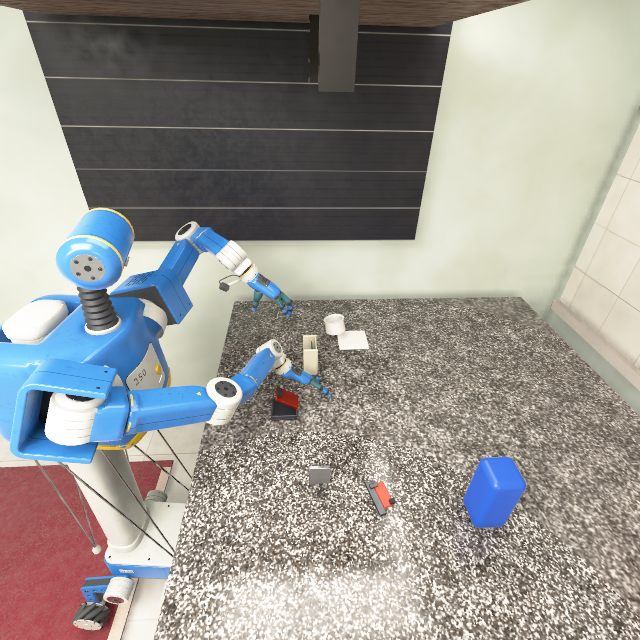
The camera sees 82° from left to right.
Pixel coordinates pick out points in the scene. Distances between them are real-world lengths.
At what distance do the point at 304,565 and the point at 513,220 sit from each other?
1.703m

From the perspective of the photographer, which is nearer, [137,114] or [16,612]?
[137,114]

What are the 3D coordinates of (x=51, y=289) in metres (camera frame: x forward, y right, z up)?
(1.830, -1.332, 0.151)

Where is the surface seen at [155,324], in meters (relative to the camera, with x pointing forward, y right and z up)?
(1.055, -0.470, -0.013)

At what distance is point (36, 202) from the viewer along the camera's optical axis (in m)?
1.593

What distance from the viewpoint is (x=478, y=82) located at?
1448 mm

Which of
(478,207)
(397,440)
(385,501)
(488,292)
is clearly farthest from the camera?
(488,292)

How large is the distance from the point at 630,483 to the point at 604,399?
366mm

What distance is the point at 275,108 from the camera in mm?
1366

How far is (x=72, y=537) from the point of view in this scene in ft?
5.790

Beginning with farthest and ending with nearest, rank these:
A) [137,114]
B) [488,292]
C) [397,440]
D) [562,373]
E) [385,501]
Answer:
1. [488,292]
2. [562,373]
3. [137,114]
4. [397,440]
5. [385,501]

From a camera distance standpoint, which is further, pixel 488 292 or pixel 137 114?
pixel 488 292

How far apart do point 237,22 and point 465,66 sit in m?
0.854

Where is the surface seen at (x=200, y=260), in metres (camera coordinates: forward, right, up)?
(1.795, -0.582, 0.290)

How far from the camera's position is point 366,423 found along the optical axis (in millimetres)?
1259

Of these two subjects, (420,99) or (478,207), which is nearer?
(420,99)

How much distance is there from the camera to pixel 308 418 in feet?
4.172

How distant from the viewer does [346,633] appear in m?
0.791

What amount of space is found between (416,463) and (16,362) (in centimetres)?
107.0

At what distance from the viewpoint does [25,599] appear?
155.8 centimetres

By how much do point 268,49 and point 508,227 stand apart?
1.312m

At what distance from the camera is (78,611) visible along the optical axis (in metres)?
1.443

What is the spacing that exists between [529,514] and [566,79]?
1.605 meters
